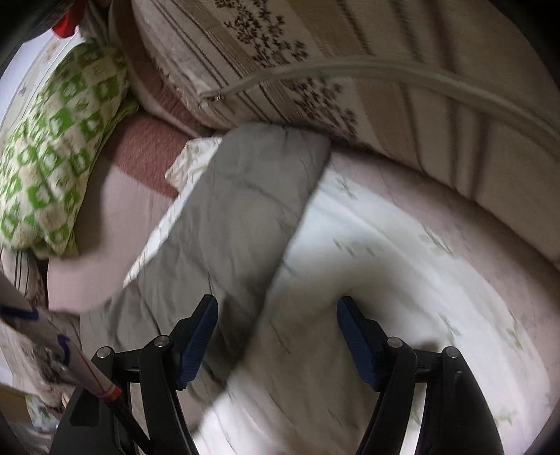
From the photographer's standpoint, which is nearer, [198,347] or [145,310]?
[198,347]

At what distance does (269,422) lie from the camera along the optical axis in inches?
4.29

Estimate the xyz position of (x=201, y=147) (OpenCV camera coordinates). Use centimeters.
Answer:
(-11.1, -13.9, 28.3)

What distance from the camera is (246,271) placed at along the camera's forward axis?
141 mm

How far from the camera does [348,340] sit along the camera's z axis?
0.091 metres

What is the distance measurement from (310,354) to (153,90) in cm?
38.4

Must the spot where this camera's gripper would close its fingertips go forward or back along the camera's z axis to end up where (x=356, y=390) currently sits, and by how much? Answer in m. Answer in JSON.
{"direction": "back", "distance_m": 0.040}

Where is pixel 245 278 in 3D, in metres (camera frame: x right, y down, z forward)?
(-0.020, 0.024, 0.140)

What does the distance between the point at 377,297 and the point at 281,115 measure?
154 millimetres

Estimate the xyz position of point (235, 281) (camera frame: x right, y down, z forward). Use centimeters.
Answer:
(-2.8, 2.7, 14.2)

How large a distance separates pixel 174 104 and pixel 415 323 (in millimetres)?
388

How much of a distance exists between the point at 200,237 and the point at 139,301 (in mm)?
92

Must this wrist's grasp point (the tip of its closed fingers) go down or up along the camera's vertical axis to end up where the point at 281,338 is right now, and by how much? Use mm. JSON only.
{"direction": "down", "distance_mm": 25}

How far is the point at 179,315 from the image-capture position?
15.2 centimetres

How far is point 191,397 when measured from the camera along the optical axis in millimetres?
121

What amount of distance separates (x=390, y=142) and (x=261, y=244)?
102mm

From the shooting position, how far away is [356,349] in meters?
0.081

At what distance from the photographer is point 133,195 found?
11.48 inches

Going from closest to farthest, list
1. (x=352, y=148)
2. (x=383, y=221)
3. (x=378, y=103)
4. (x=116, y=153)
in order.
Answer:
(x=378, y=103)
(x=383, y=221)
(x=352, y=148)
(x=116, y=153)

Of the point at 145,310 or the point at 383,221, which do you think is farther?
the point at 145,310

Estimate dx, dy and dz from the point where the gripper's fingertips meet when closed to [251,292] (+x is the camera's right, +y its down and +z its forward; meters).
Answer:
(-0.018, -0.004, 0.009)

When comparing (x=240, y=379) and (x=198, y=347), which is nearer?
(x=198, y=347)

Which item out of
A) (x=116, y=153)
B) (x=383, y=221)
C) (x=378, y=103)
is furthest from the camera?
(x=116, y=153)

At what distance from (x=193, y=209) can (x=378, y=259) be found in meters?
0.170

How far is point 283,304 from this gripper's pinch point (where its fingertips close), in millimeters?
8

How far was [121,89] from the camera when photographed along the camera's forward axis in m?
0.205

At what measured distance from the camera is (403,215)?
0.111 metres
